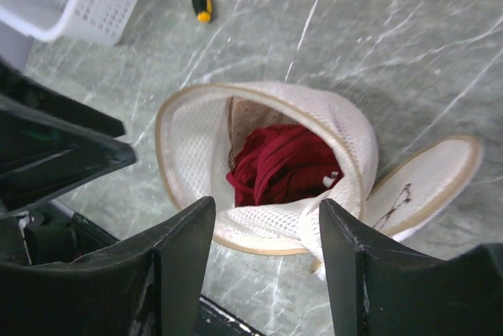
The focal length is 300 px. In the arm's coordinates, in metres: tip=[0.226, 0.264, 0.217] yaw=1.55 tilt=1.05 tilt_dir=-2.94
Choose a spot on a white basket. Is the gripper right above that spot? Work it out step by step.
White basket: at (91, 20)
Spot straight below the gripper: (310, 205)
Gap right in the image ≈ -0.317 m
Gap up in the image ≈ 0.250 m
Image right, in the arm's axes = (cos(yaw), sin(yaw)) = (cos(1.55), sin(1.55)) = (0.021, 1.000)
Image up, in the arm's axes = (-sin(yaw), cos(yaw)) = (-1.000, 0.021)
Move = gap right · image right + gap up · image up = -0.317 · (0.021, 1.000) + 0.250 · (-1.000, 0.021) = (-0.257, -0.312) m
Goal = tip + move = (0.226, 0.264) + (-0.257, -0.312) = (-0.031, -0.048) m
Length of the move = √((-0.257)² + (-0.312)²) = 0.404 m
Lined up (within 0.02 m)? 0.404 ≥ 0.02, so no
